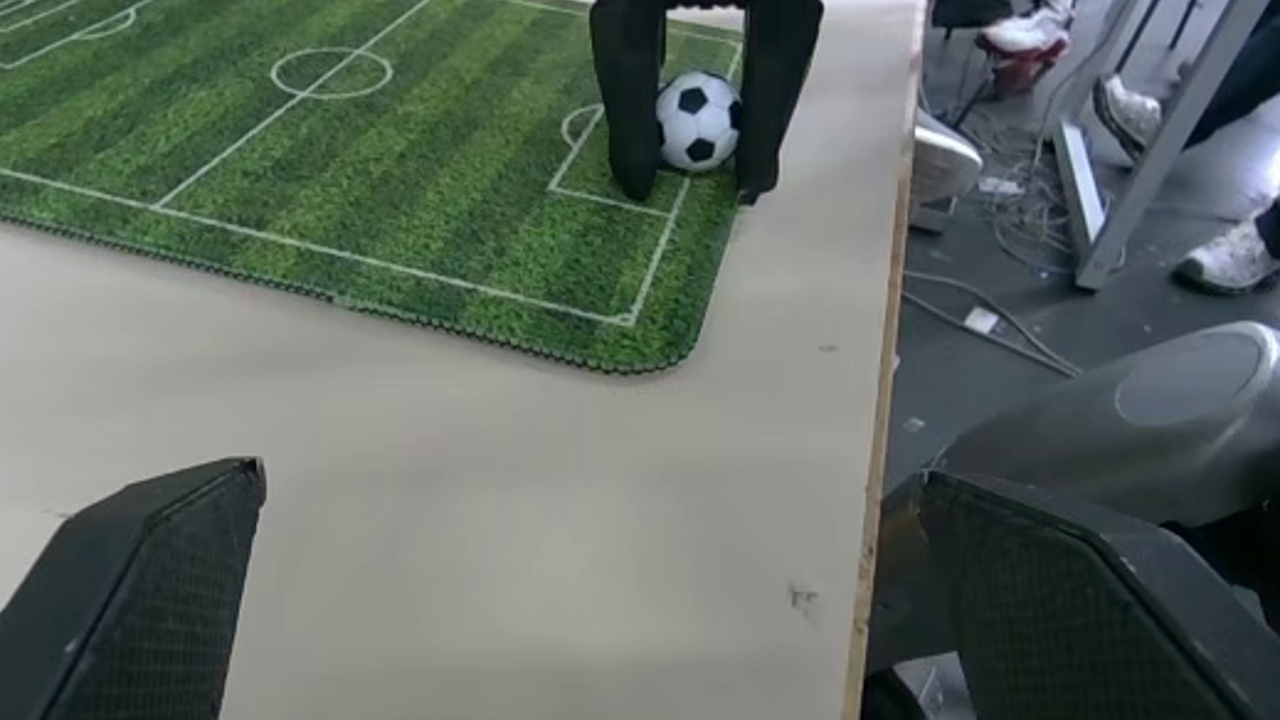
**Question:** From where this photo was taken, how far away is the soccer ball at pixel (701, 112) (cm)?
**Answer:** 23.6 centimetres.

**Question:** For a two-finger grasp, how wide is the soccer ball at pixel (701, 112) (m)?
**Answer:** 0.020 metres.

